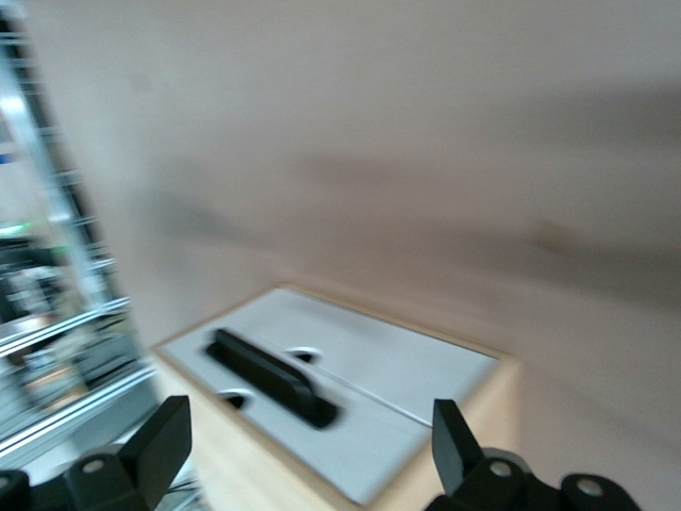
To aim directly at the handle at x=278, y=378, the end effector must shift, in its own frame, down.
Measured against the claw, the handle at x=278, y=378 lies left.
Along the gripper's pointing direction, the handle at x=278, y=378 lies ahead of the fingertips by 18.0 cm.
